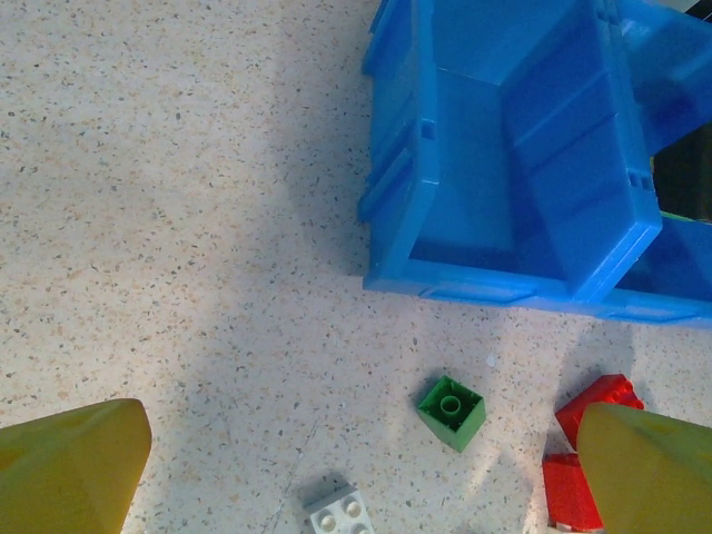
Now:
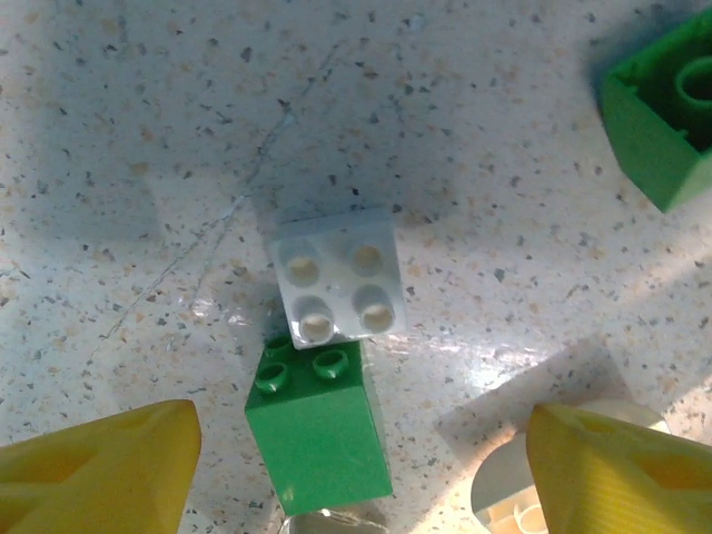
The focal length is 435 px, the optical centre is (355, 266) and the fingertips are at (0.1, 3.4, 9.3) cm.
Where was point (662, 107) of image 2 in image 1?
[439, 416]
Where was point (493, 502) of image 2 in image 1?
out of view
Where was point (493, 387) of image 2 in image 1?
out of view
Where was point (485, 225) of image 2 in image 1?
[394, 480]
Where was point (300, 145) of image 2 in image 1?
[308, 465]
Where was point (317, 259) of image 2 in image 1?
[333, 516]
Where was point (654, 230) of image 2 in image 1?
[463, 461]
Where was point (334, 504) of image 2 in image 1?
out of view
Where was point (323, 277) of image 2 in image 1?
[337, 524]
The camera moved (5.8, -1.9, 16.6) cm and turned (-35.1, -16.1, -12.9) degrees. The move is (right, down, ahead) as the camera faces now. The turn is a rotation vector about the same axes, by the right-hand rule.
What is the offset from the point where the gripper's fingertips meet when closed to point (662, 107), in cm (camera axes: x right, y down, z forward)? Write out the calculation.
Match in image 1: (439, 416)
Lens distortion: small
Without the rotation = (439, 416) rotated by (35.1, 16.1, 12.9) degrees = (567, 174)
Shift in x = 567 - 662 = -95 px
Pixels from centre = 567 - 355 = 212 px
Depth = (focal length · move right - pixels from centre · move ahead) / shift = (435 · 5.8 - 212 · 16.6) / (-95) = (2523 - 3519.2) / (-95) = -996.2 / (-95) = 10.5 cm
Right of the camera = (x - centre x) · depth / focal length = (662 - 355) · 10.5 / 435 = 7.4 cm
Down from the camera = (y - centre y) · depth / focal length = (107 - 266) · 10.5 / 435 = -3.8 cm
Offset = (right, down, depth) - fingertips = (7.4, -3.8, 10.5) - (0.1, 3.4, 9.3) = (7.3, -7.2, 1.2) cm
Would closing now pinch that exact spot? no
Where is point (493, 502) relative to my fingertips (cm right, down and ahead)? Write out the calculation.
Match in image 1: out of view, so can't triangulate
Depth by eye ≈ 13.4 cm
Right of the camera = (x - centre x) · depth / focal length = (493 - 355) · 13.4 / 435 = 4.3 cm
Down from the camera = (y - centre y) · depth / focal length = (502 - 266) · 13.4 / 435 = 7.3 cm
Offset = (right, down, depth) - fingertips = (4.3, 7.3, 13.4) - (0.1, 3.4, 9.3) = (4.2, 3.9, 4.1) cm
Would closing now pinch that exact spot? no
